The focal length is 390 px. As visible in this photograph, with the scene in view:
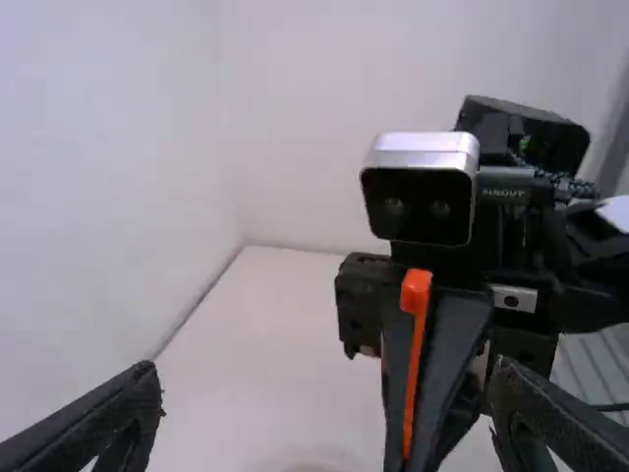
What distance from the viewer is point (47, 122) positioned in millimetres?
437

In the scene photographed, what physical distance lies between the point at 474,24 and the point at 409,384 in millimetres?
747

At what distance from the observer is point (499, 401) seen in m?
0.090

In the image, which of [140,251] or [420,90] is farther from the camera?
[420,90]

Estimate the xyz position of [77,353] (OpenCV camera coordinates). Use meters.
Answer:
(-0.333, 0.154, 0.515)

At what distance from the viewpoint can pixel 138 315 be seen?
0.634m

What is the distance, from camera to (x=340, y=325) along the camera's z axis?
205mm

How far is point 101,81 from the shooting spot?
1.658 ft

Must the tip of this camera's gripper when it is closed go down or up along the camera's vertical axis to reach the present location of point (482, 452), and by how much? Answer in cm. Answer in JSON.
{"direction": "down", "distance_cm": 26.0}

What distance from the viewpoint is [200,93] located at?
745 millimetres

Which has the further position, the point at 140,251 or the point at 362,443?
the point at 140,251

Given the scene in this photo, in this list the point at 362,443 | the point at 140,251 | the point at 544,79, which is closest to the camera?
the point at 362,443

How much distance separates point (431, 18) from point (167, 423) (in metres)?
0.810

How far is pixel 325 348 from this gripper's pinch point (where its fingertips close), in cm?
62.4

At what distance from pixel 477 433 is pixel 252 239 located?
682 millimetres

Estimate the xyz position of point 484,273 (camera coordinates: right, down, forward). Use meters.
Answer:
(0.075, 0.016, 0.178)

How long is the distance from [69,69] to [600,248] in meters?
0.564

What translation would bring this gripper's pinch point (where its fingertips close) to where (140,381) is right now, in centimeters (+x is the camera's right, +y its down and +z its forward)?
(-4.1, -0.3, -1.0)

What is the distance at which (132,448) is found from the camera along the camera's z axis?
82 mm

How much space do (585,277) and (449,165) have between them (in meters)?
0.152

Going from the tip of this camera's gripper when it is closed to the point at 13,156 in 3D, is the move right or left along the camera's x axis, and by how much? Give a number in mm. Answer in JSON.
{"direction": "left", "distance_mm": 330}

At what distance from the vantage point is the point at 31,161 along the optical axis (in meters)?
0.425

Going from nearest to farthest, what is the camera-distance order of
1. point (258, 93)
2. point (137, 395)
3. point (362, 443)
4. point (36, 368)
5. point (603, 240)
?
point (137, 395) → point (603, 240) → point (36, 368) → point (362, 443) → point (258, 93)

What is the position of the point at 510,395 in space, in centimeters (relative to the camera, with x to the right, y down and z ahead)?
(4.2, 3.5, 8.4)

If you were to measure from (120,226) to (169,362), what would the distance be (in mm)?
256

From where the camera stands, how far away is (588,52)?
67.0 centimetres
